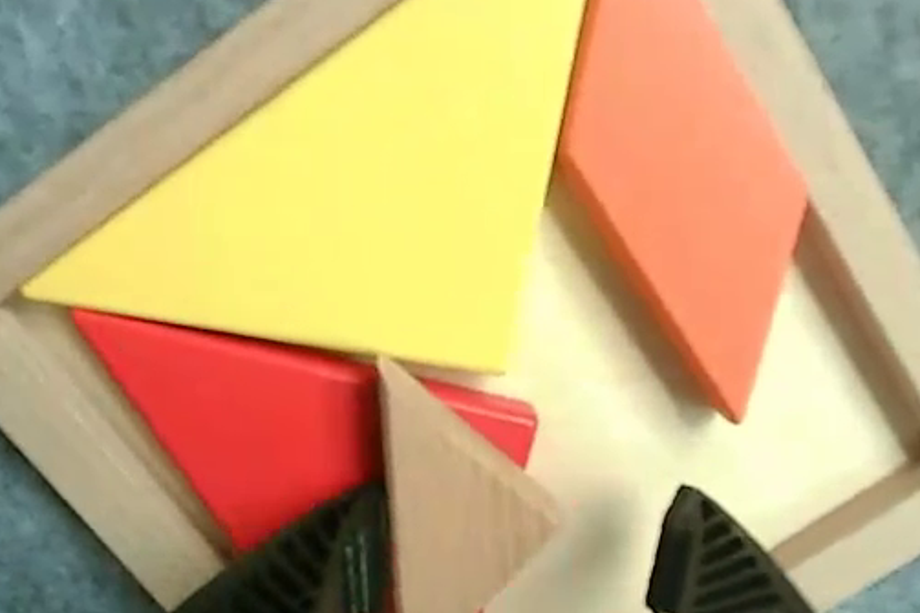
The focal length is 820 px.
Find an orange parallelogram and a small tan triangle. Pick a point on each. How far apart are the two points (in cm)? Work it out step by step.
Orange parallelogram: pixel (675, 172), depth: about 11.4 cm
Small tan triangle: pixel (454, 518), depth: about 11.7 cm
Offset across the image: about 5.7 cm
Depth offset = 11.7 - 11.4 = 0.3 cm
Distance = sqrt(offset across the image^2 + depth offset^2) = sqrt(5.7^2 + 0.3^2) = 5.7 cm
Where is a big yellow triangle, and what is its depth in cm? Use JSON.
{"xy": [374, 207], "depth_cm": 11.2}
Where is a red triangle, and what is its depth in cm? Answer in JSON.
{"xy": [253, 438], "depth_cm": 11.9}
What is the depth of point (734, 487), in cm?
13.3
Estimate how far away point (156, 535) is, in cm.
12.4
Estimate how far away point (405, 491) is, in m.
0.12
